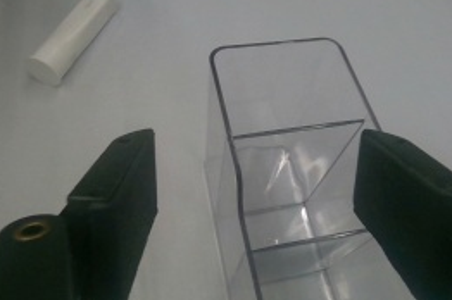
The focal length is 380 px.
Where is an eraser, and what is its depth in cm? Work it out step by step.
Position in the image: (52, 61)
Opposite edges: (58, 24), (85, 45)
Size in pixels = sqrt((85 - 58)**2 + (45 - 24)**2) = 34 px
Physical size ~ 2.4 cm
Distance from the camera = focal length * physical size / size in pixels = 380 * 2.4 / 34 = 26.8 cm
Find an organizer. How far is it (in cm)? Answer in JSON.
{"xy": [316, 285], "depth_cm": 21.5}
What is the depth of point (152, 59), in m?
0.294
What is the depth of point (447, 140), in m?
0.275
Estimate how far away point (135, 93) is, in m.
0.276
